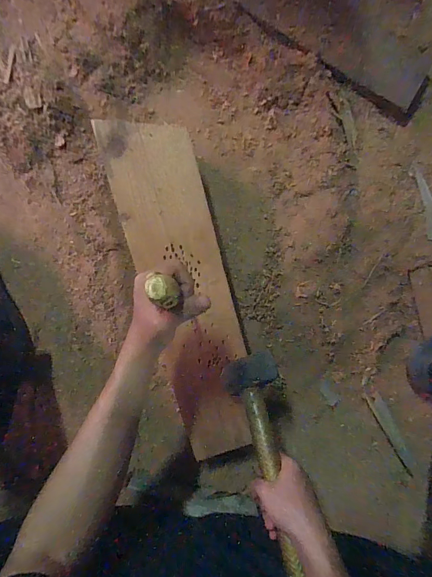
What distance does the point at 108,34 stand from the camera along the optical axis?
0.556 meters

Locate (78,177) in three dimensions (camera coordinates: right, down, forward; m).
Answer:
(-0.214, -0.169, 0.563)

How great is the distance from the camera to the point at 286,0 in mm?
559

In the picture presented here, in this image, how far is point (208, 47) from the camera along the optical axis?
1.894 ft

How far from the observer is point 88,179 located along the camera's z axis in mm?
560

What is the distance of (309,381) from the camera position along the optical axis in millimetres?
581

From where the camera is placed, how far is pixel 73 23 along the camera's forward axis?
567 mm

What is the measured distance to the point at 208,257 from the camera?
0.501m

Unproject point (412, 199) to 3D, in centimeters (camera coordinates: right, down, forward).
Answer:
(32.0, -14.0, 56.6)

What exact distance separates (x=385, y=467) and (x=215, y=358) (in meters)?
0.380

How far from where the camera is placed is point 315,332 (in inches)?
22.32

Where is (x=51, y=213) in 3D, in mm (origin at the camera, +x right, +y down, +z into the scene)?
(-260, -114, 564)

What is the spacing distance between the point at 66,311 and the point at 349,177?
501 millimetres

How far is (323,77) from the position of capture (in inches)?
22.09

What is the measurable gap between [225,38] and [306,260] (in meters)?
0.359

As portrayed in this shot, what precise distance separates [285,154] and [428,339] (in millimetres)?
394

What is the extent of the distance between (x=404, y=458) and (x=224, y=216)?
522 mm

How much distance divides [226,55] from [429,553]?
0.871 m
